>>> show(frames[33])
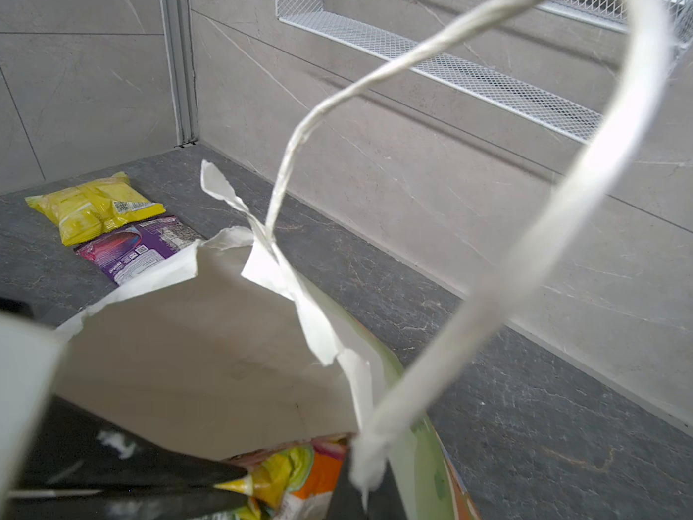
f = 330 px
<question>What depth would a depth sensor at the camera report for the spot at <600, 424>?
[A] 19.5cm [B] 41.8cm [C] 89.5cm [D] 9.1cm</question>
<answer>B</answer>
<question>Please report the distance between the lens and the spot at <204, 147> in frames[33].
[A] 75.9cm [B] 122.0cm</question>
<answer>A</answer>
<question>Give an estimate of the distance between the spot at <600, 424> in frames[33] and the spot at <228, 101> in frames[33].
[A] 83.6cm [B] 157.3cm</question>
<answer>A</answer>
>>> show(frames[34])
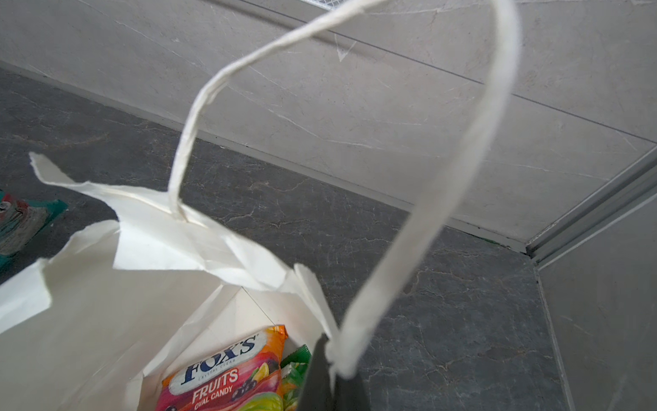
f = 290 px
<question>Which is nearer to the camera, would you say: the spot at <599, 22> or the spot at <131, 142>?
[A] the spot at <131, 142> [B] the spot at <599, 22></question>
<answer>B</answer>
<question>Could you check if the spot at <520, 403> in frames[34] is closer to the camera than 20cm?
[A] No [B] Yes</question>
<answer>A</answer>
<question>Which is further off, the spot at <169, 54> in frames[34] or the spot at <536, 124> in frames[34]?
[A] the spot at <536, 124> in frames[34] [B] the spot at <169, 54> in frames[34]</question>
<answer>B</answer>
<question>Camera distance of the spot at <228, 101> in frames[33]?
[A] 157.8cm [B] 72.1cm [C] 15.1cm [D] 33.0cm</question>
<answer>B</answer>
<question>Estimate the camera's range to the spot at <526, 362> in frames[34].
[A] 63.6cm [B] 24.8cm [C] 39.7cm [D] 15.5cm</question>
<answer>C</answer>
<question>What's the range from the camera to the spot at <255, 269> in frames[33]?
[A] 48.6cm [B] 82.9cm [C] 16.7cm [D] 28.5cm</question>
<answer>C</answer>
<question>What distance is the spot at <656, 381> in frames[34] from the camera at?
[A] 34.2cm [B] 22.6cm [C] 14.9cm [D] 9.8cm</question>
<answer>A</answer>
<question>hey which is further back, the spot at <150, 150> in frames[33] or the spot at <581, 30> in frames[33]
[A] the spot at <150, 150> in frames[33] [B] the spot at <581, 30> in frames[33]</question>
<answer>A</answer>
